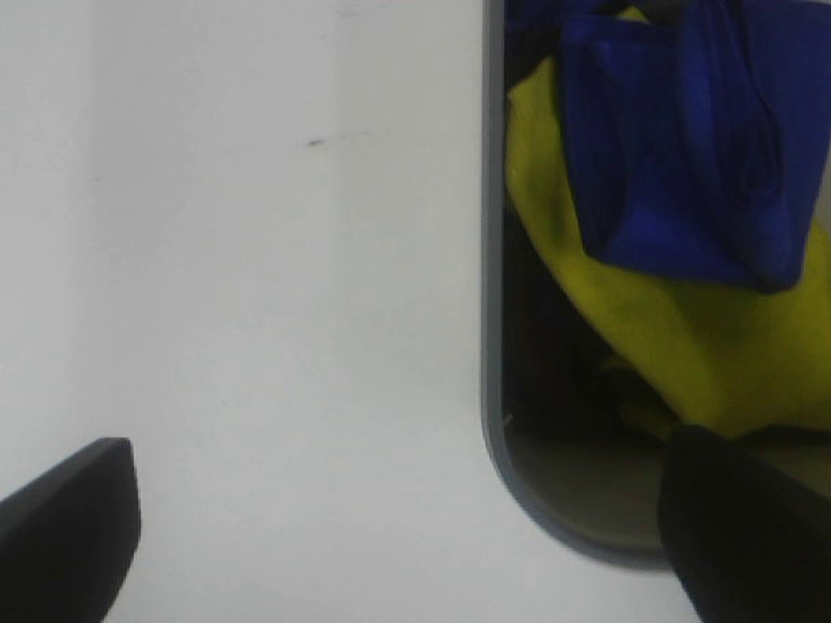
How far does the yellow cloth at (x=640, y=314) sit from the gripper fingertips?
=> 10.1 inches
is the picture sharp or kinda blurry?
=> a bit soft and blurry
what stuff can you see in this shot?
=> a grey bin holding blue and yellow cloth, a pale flat surface, and two dark gripper fingers.
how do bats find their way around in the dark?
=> most bats use echolocation, making calls and listening for the echoes.
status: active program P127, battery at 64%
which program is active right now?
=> P127
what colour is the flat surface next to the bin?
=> white or off-white
